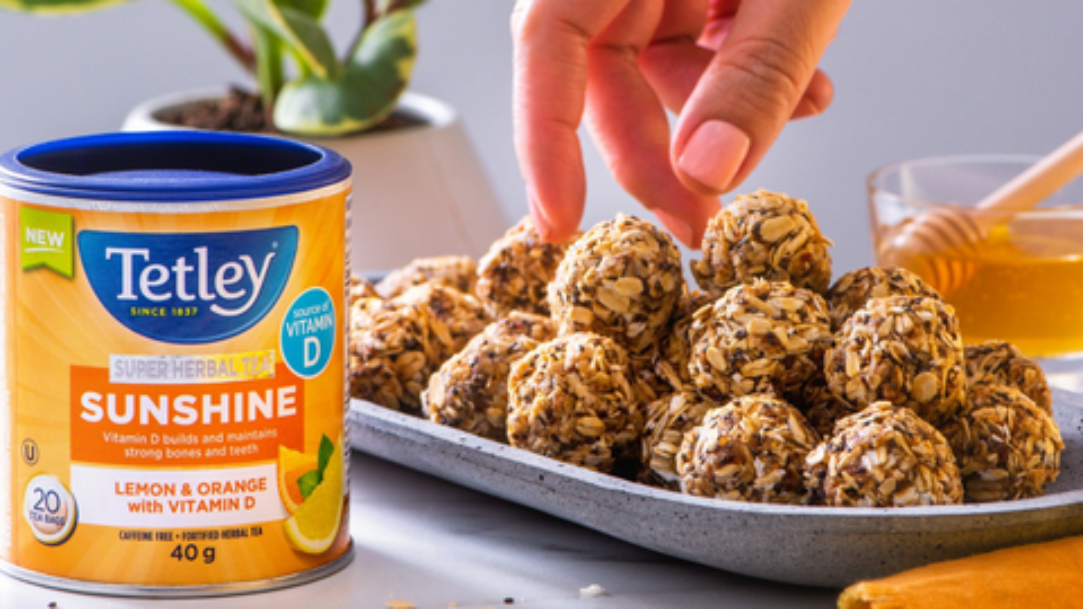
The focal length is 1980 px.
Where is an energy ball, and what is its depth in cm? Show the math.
Position in the image: (883, 463)
Edge pixels: (806, 461), (955, 463)
Apparent size = √((955 - 806)² + (463 - 461)²) = 149 px
Real size ≈ 3.2 cm
Depth = focal length × real size / apparent size = 1980 × 3.2 / 149 = 42.5 cm
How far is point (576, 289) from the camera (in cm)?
47.3
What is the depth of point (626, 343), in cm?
47.7
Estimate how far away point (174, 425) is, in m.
0.411
